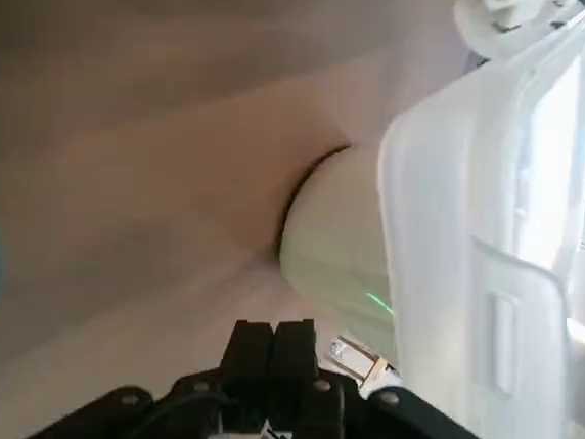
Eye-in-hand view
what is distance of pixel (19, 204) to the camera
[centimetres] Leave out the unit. 13.3
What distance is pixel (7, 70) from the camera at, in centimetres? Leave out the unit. 11.2
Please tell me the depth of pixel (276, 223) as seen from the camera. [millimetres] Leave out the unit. 293
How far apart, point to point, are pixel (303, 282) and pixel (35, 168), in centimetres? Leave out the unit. 20.6
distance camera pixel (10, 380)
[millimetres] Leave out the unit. 169
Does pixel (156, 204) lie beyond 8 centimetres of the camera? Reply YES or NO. YES
